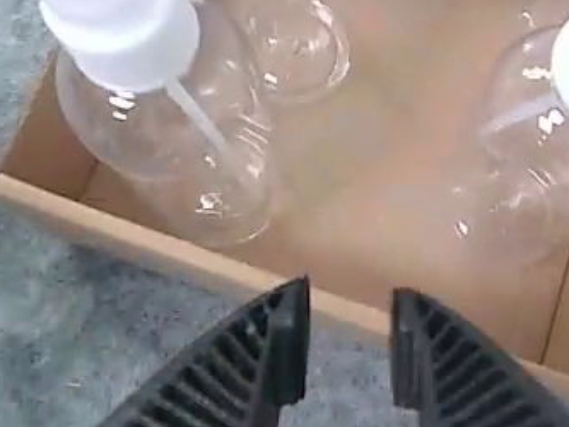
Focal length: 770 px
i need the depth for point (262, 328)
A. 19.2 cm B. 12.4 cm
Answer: B.
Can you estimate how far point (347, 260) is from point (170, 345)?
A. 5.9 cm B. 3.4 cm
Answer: A.
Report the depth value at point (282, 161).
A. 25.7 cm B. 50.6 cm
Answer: A.
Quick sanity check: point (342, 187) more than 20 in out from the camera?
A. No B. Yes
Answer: A.
